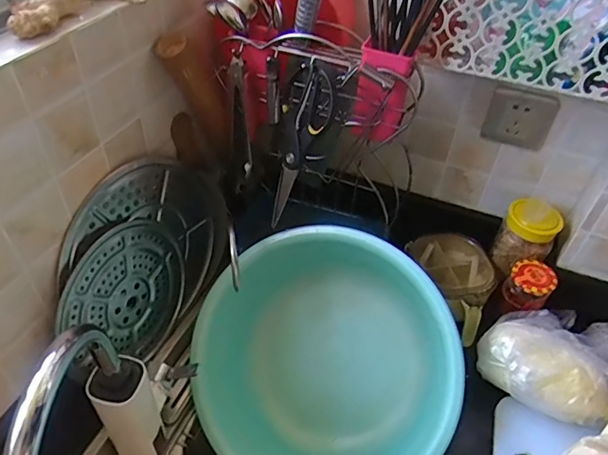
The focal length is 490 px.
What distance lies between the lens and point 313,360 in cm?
73.1

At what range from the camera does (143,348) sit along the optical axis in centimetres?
71.3

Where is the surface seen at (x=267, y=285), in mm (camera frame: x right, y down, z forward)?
(-55, 87, 732)

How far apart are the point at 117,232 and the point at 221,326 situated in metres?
0.211

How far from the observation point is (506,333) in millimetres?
691

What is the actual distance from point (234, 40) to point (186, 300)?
1.305ft

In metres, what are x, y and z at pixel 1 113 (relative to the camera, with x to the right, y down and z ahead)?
(-0.277, -0.104, 0.445)

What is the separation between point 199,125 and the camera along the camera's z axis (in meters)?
0.740

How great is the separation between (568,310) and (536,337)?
0.567 feet

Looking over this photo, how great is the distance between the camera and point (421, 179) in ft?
2.861

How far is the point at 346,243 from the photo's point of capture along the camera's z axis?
687mm

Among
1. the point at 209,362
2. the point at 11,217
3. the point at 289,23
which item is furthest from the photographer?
the point at 209,362

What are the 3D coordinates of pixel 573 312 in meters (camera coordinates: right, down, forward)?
(0.443, 0.139, 0.798)

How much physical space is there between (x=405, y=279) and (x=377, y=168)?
0.624 feet

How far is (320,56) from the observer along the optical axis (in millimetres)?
638

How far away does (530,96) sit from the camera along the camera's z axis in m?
0.666

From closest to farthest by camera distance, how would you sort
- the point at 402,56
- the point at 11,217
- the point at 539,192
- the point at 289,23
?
1. the point at 11,217
2. the point at 402,56
3. the point at 289,23
4. the point at 539,192

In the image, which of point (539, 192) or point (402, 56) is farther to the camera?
point (539, 192)

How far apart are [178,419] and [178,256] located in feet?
0.776

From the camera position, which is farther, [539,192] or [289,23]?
[539,192]

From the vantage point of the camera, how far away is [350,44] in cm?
63.3

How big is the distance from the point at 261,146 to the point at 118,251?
0.929ft

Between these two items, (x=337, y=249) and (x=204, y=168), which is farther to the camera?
(x=204, y=168)
